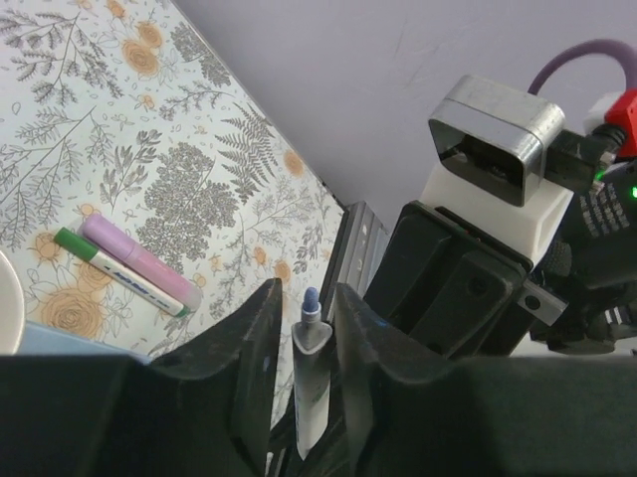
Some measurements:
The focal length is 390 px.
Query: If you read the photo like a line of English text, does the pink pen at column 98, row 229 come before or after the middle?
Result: Before.
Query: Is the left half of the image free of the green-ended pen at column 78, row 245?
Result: No.
